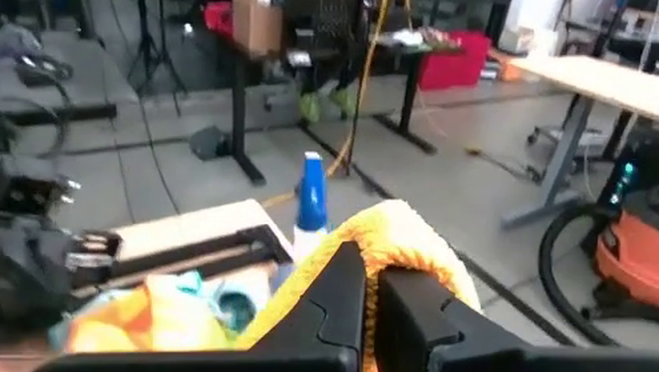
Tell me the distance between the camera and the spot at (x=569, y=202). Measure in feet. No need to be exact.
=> 9 feet
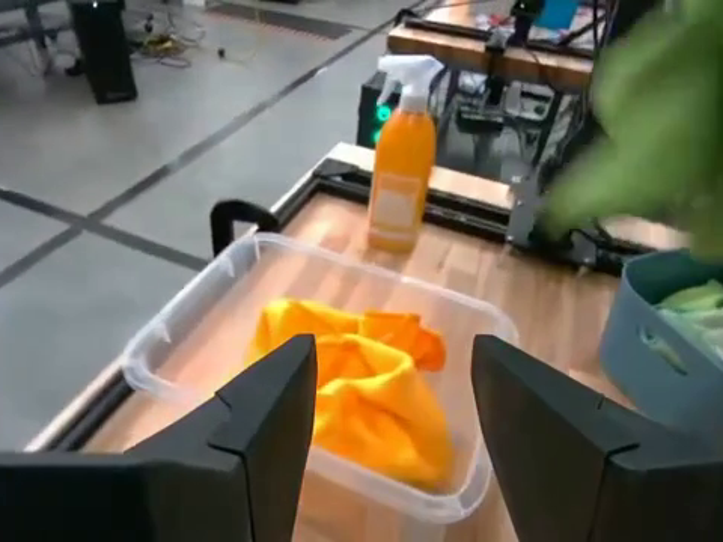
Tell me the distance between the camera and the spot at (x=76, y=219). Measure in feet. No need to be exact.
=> 7 feet
